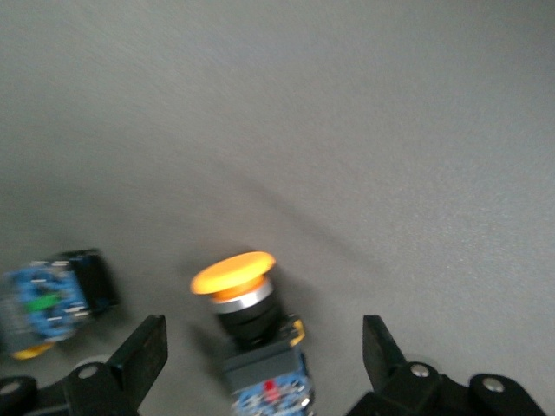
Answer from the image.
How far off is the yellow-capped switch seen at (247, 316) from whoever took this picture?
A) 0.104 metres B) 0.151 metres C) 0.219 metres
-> B) 0.151 metres
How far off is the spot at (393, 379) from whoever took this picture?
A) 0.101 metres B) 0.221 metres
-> A) 0.101 metres
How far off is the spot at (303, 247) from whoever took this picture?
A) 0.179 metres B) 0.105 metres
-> A) 0.179 metres
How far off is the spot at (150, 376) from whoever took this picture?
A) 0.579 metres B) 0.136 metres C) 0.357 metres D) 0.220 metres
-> B) 0.136 metres
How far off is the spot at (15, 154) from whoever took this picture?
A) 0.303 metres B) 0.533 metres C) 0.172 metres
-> C) 0.172 metres
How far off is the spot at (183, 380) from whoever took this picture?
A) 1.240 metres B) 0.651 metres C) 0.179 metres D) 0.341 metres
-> C) 0.179 metres
